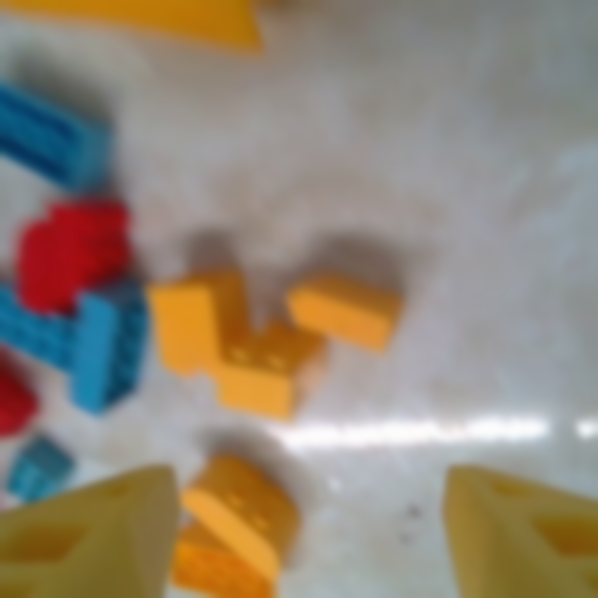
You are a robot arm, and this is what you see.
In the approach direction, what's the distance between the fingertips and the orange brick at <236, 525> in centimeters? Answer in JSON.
{"value_cm": 9.5}
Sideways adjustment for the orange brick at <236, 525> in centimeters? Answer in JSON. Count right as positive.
{"right_cm": -3.4}
